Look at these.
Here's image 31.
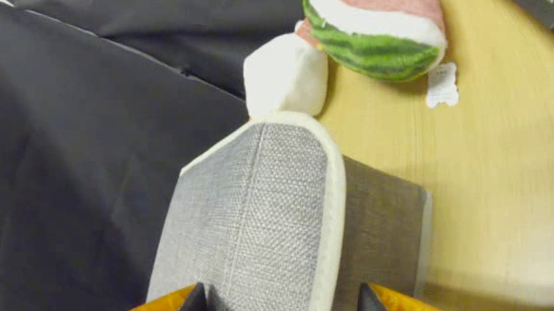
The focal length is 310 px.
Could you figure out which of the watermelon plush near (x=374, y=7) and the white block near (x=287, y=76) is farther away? white block
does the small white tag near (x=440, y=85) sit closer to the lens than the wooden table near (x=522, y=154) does No.
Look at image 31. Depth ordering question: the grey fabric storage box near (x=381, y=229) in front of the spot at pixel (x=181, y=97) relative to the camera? Yes.
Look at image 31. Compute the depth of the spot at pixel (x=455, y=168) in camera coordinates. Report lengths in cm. 24.2
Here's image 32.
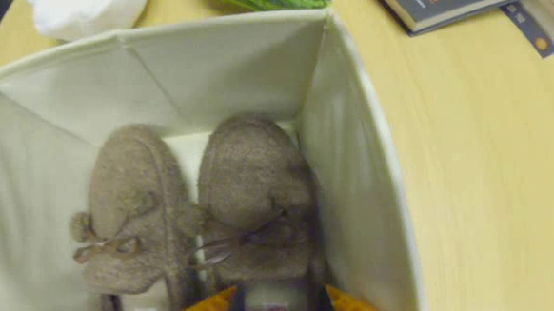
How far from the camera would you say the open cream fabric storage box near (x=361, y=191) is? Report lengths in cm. 13.3
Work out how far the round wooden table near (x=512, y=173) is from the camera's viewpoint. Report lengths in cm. 28.0
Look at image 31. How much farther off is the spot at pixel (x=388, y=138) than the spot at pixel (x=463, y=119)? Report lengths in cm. 8.0
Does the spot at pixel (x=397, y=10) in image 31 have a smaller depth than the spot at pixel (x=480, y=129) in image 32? Yes.
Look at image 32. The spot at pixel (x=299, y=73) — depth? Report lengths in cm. 17.5
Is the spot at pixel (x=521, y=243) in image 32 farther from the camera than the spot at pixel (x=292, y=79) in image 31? No.
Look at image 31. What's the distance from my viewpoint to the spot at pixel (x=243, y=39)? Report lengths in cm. 81.2
